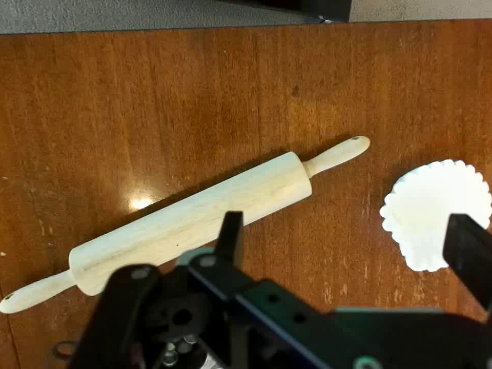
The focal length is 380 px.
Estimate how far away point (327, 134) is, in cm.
47.2
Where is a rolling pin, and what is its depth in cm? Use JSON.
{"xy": [265, 188], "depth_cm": 41.4}
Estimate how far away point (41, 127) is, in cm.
40.7
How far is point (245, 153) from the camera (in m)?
0.457
